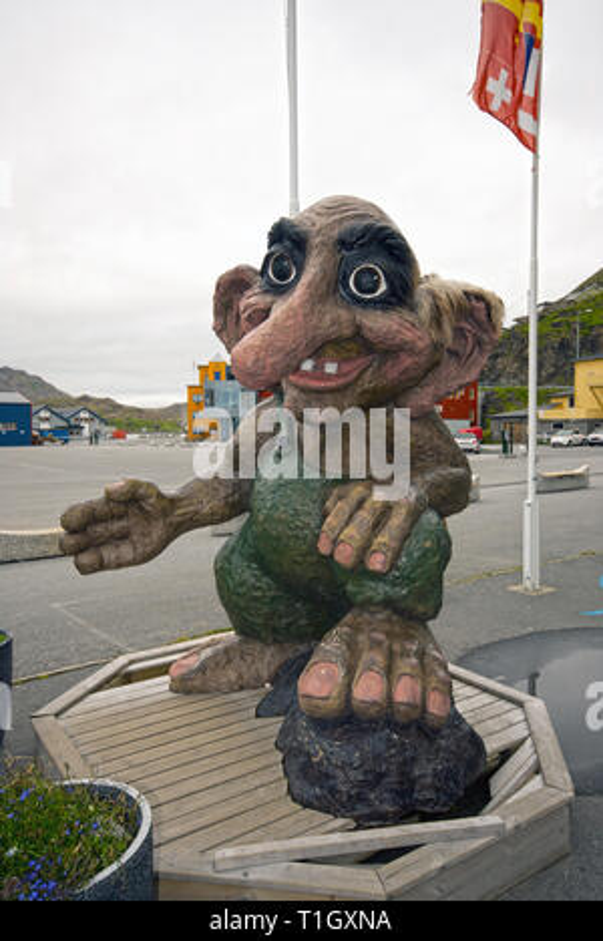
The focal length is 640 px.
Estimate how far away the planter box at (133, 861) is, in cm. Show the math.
Opposite edges: (108, 780), (108, 900)
Physical size ≈ 25.8 cm
Size in the image = 900 - 780 = 120 px
Depth = focal length * physical size / size in the image = 640 * 25.8 / 120 = 137.6 cm
